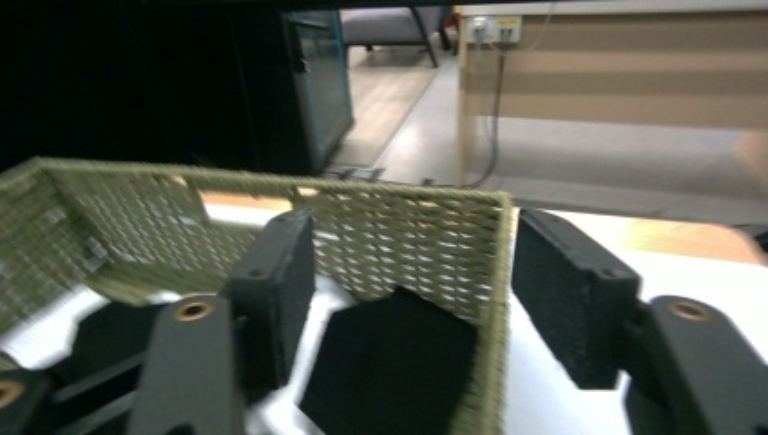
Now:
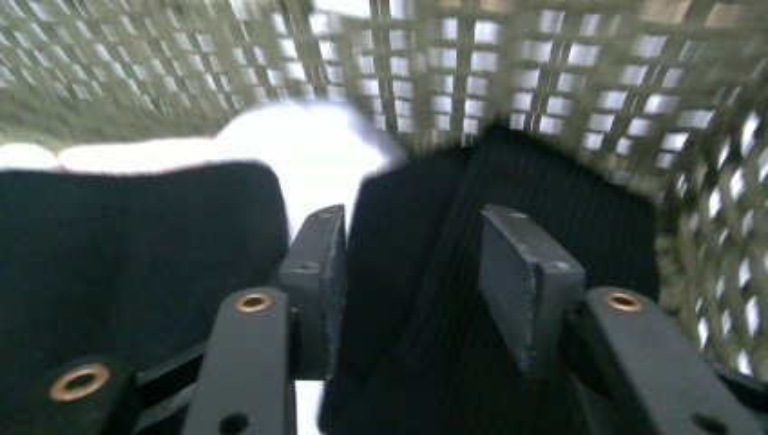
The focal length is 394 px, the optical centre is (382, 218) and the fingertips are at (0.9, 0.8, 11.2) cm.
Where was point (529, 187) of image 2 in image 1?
[415, 318]
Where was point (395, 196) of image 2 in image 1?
[347, 321]
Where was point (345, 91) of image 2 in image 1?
[328, 270]
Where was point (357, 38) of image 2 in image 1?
[332, 248]
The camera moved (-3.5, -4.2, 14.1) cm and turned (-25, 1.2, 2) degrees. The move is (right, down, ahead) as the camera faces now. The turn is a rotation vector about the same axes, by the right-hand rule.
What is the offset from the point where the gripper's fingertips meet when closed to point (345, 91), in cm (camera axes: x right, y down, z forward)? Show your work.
Match in image 1: (328, 270)
Lens distortion: small
Without the rotation = (328, 270) rotated by (25, -1.2, -2) degrees = (316, 96)
Shift in x = 316 - 345 = -29 px
Pixels from centre = 316 - 382 = -66 px
Depth = (focal length × move right - pixels from centre × move ahead) / shift = (394 × (-3.5) - (-66) × 14.1) / (-29) = (-1379 - (-930.6)) / (-29) = -448.4 / (-29) = 15.5 cm
Right of the camera = (x - centre x) × depth / focal length = (345 - 382) × 15.5 / 394 = -1.5 cm
Down from the camera = (y - centre y) × depth / focal length = (91 - 218) × 15.5 / 394 = -5.0 cm
From the fingertips = (right, down, depth) - fingertips = (-1.5, -5.0, 15.5) - (0.9, 0.8, 11.2) = (-2.4, -5.8, 4.3) cm
If I closed now, would that point be between the fingertips? no
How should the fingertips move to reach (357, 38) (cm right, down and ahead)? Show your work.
Match in image 1: (332, 248)
Lens distortion: small
Without the rotation = (332, 248) rotated by (25, -1.2, -2) degrees = (318, 71)
Shift in x = 318 - 357 = -39 px
Pixels from centre = 318 - 382 = -64 px
Depth = (focal length × move right - pixels from centre × move ahead) / shift = (394 × (-3.5) - (-64) × 14.1) / (-39) = (-1379 - (-902.4)) / (-39) = -476.6 / (-39) = 12.2 cm
Right of the camera = (x - centre x) × depth / focal length = (357 - 382) × 12.2 / 394 = -0.8 cm
Down from the camera = (y - centre y) × depth / focal length = (38 - 218) × 12.2 / 394 = -5.6 cm
From the fingertips = (right, down, depth) - fingertips = (-0.8, -5.6, 12.2) - (0.9, 0.8, 11.2) = (-1.7, -6.4, 1.0) cm
If I closed now, would that point be between the fingertips? no
